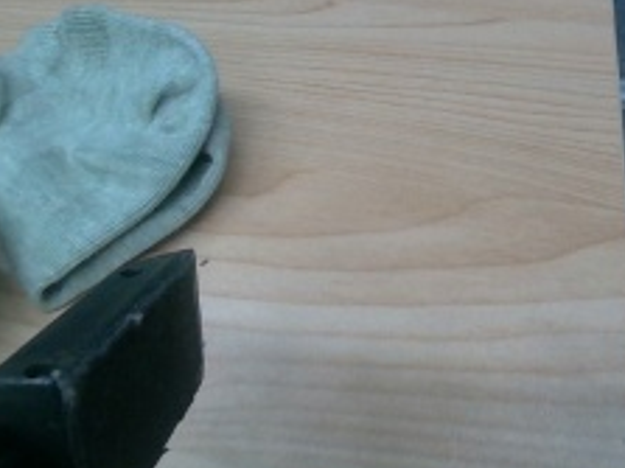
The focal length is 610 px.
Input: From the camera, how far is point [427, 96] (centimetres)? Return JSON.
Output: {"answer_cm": 19.9}
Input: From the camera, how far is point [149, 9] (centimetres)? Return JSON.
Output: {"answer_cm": 24.9}
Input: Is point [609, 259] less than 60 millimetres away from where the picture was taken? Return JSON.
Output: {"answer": false}
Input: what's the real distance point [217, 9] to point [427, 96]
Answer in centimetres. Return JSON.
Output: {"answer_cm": 9.7}
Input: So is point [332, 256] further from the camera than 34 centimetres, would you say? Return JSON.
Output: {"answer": false}
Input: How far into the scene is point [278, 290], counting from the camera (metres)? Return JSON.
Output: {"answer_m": 0.151}
